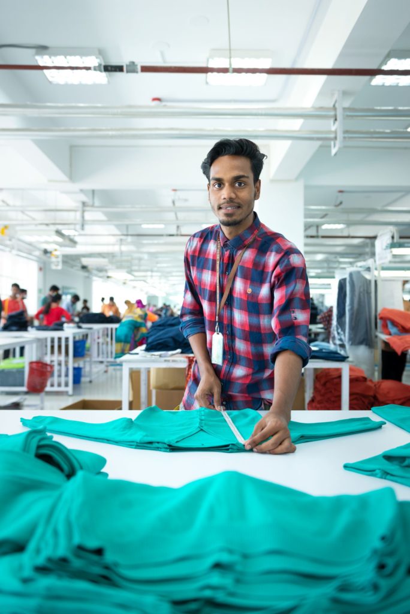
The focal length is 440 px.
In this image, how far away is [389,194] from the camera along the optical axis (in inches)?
367

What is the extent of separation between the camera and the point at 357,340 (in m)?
5.15

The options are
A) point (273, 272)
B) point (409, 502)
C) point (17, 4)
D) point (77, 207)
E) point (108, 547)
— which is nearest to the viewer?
point (108, 547)

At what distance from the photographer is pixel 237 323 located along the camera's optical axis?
5.15ft

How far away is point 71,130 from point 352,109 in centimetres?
279

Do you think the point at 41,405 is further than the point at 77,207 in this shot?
No

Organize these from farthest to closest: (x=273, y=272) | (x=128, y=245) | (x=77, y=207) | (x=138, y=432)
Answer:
1. (x=128, y=245)
2. (x=77, y=207)
3. (x=273, y=272)
4. (x=138, y=432)

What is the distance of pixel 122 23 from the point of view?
4008mm

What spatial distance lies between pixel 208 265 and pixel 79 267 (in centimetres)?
1805

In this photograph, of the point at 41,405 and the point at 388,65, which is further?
the point at 41,405

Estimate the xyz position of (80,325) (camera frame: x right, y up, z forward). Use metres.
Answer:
(-2.36, -0.36, 8.27)

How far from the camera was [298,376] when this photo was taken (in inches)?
49.9

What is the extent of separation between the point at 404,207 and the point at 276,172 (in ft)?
14.6

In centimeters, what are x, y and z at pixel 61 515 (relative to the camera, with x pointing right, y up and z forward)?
(-16, -23, 48)

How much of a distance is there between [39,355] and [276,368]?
569 cm

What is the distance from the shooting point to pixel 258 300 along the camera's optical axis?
153cm

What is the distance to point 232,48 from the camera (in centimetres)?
436

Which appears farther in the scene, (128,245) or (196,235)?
(128,245)

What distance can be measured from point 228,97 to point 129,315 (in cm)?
378

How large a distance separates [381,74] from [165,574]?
415 centimetres

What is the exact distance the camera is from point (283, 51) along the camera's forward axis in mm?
4414

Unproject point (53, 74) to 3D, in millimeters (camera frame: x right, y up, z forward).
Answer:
(-1455, 2239, 4219)

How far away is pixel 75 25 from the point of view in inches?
158
